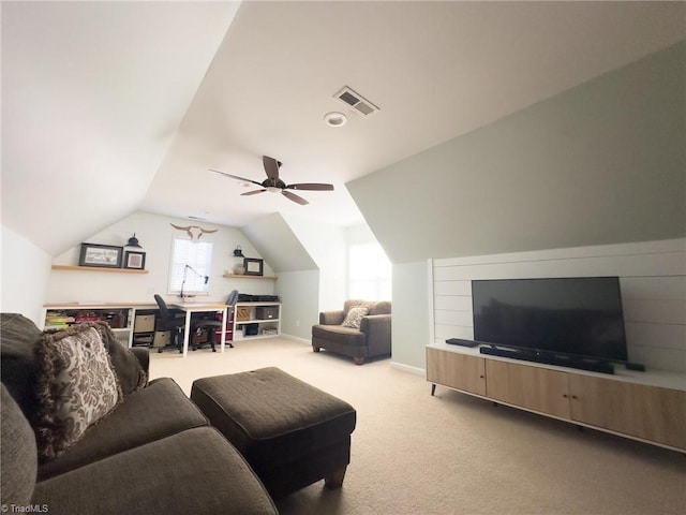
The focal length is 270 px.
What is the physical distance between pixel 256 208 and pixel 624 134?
14.6 ft

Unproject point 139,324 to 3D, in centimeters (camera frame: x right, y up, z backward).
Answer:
(-349, -115, -468)

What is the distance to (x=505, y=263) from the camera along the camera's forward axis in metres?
2.97

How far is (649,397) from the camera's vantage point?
71.6 inches

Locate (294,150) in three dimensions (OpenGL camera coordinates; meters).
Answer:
(-0.48, 1.06, -2.71)

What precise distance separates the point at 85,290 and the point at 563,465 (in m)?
6.40

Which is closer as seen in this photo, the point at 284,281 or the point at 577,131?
the point at 577,131

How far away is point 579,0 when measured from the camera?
4.08 feet

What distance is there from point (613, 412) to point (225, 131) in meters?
3.73

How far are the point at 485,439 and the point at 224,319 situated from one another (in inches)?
166

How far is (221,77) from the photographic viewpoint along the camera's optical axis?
179 cm

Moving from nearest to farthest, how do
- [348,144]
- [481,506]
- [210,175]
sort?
[481,506]
[348,144]
[210,175]

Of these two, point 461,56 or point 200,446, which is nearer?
point 200,446

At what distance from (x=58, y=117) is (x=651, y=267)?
13.6 feet

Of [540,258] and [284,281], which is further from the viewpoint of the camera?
[284,281]

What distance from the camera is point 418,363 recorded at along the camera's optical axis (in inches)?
142

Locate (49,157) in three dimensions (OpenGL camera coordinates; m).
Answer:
(-1.86, 0.64, -1.73)

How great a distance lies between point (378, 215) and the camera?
356 centimetres

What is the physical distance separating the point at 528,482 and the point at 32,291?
195 inches

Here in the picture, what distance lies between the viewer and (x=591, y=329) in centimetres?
222

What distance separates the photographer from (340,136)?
243 centimetres

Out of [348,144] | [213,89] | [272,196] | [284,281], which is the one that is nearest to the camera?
[213,89]

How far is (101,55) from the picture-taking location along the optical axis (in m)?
1.24
